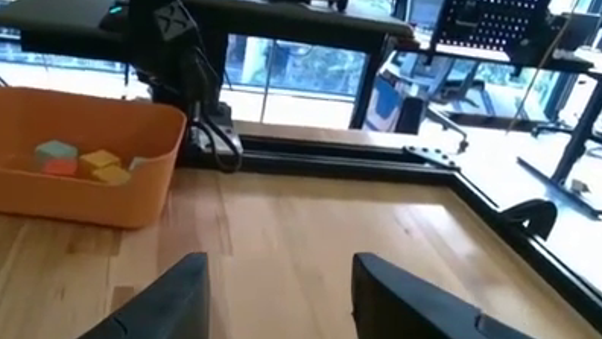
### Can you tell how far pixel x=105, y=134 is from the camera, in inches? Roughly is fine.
~20 in

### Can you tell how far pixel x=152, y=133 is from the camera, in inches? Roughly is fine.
~20 in

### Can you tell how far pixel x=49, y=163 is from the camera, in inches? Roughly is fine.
~18 in

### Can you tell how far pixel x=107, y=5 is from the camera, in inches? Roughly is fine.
~40 in

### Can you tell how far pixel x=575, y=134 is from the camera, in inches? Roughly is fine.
~123 in

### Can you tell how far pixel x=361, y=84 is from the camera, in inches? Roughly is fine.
~102 in

